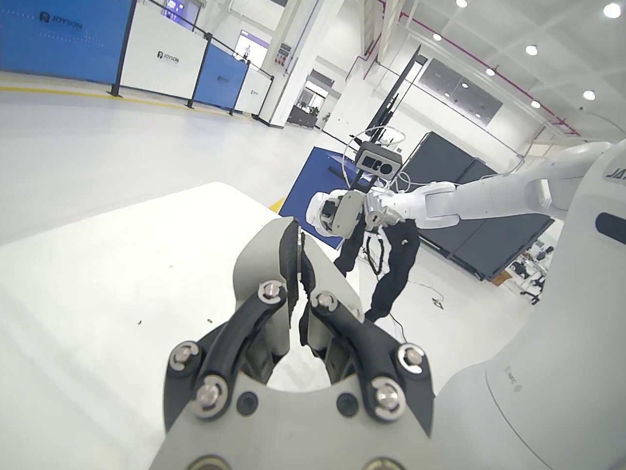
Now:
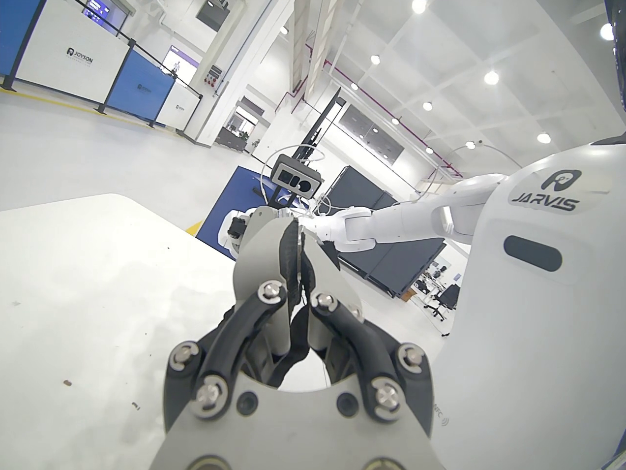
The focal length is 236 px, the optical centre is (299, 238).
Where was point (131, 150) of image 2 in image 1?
[217, 139]
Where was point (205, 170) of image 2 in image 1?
[279, 150]
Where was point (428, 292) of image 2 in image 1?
[528, 276]
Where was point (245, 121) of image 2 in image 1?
[315, 95]
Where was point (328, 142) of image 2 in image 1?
[406, 106]
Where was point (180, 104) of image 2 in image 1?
[254, 89]
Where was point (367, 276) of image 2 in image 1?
[450, 256]
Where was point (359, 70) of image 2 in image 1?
[442, 17]
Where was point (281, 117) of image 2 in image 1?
[352, 85]
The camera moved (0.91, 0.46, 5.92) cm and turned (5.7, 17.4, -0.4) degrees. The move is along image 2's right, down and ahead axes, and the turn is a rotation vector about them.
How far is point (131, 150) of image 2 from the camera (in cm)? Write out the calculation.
In image 1: (217, 139)
Lens distortion: too large to triangulate
Depth by eye ≈ 280.4 cm
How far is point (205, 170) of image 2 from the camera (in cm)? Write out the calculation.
In image 1: (279, 150)
Lens distortion: small
Without the rotation = (279, 150) rotated by (-5.7, -17.4, 0.4) degrees = (205, 170)
Disparity in x = 205 - 205 = 0 px, too small to triangulate
Depth by eye ≈ 408.9 cm
